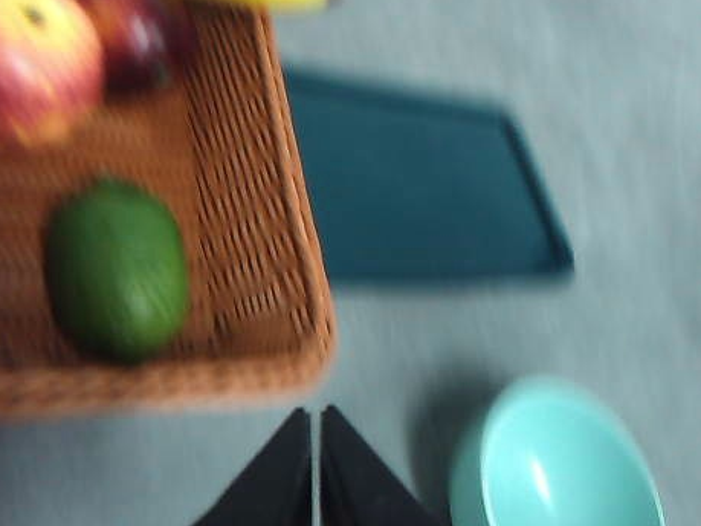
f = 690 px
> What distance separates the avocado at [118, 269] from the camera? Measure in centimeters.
26.9 centimeters
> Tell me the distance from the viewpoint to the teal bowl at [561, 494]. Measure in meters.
0.406 meters
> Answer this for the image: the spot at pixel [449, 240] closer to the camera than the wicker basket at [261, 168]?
no
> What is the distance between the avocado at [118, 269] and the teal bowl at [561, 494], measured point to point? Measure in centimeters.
28.4 centimeters
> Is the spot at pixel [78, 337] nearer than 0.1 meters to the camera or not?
no
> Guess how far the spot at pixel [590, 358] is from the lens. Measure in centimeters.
49.5 centimeters
